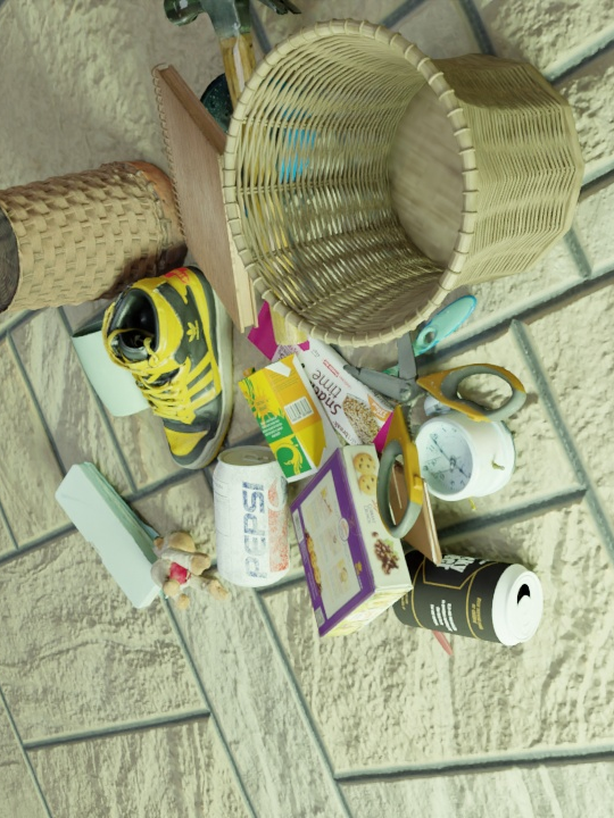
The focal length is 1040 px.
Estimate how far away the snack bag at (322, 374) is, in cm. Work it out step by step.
Edges: (258, 316), (384, 443)
Real size ≈ 17.9 cm
Apparent size = sqrt((384 - 258)^2 + (443 - 316)^2) = 179 px
Depth = focal length * real size / apparent size = 1040 * 17.9 / 179 = 104.0 cm
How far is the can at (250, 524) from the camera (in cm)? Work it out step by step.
Edges: (248, 446), (254, 587)
Real size ≈ 15.1 cm
Apparent size = sqrt((254 - 248)^2 + (587 - 446)^2) = 141 px
Depth = focal length * real size / apparent size = 1040 * 15.1 / 141 = 111.4 cm
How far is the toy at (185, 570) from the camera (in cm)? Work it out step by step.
Edges: (181, 530), (217, 599)
Real size ≈ 9.2 cm
Apparent size = sqrt((217 - 181)^2 + (599 - 530)^2) = 78 px
Depth = focal length * real size / apparent size = 1040 * 9.2 / 78 = 122.7 cm
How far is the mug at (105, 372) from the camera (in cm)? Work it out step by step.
Edges: (82, 326), (130, 415)
Real size ≈ 11.7 cm
Apparent size = sqrt((130 - 82)^2 + (415 - 326)^2) = 101 px
Depth = focal length * real size / apparent size = 1040 * 11.7 / 101 = 120.5 cm
